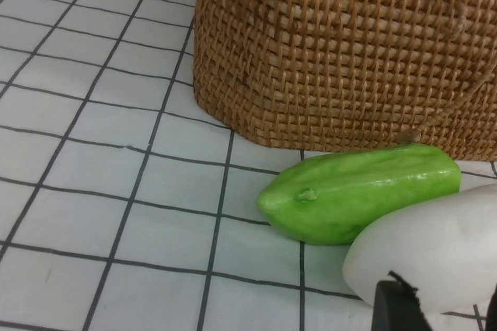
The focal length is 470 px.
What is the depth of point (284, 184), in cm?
23.7
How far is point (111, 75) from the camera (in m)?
0.319
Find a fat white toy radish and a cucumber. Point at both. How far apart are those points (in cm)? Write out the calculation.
Fat white toy radish: at (471, 238), depth ≈ 21.0 cm
Cucumber: at (343, 188), depth ≈ 23.5 cm
Offset across the image ≈ 5.7 cm
Depth offset = 23.5 - 21.0 = 2.5 cm
Distance = √(offset across the image² + depth offset²) = √(5.7² + 2.5²) = 6.2 cm
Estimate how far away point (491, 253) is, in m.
0.209
